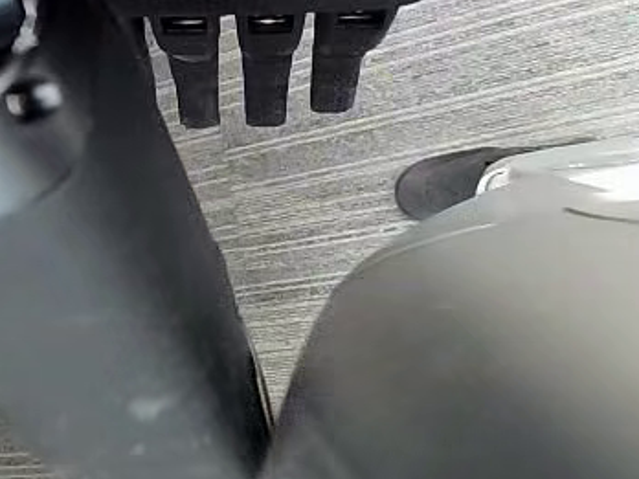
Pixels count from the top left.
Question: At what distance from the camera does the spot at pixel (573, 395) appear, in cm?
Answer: about 11.1 cm

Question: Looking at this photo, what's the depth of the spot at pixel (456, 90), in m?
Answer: about 0.596 m

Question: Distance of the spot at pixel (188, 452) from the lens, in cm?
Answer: about 8.4 cm

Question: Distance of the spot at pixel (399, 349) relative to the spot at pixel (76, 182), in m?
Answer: about 0.083 m

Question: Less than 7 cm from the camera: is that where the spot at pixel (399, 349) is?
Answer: no

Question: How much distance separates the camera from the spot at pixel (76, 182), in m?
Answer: about 0.052 m

